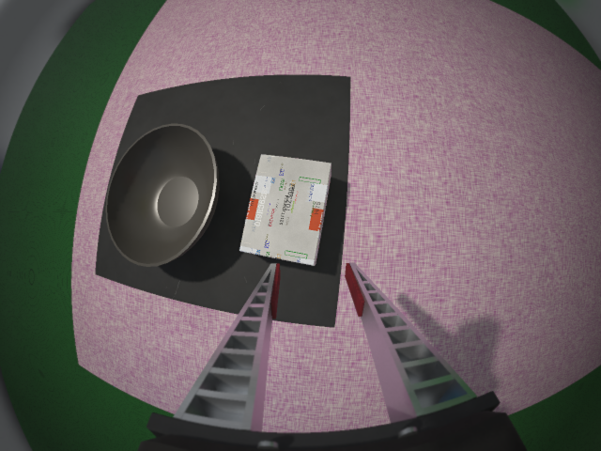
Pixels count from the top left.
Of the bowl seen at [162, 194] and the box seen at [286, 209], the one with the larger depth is the bowl.
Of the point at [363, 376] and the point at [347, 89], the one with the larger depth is the point at [347, 89].
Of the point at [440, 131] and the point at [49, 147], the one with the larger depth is the point at [49, 147].
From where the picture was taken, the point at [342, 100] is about 11.3 inches away.
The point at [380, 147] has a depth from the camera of 10.7 inches.
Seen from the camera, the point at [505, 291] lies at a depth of 9.0 inches.
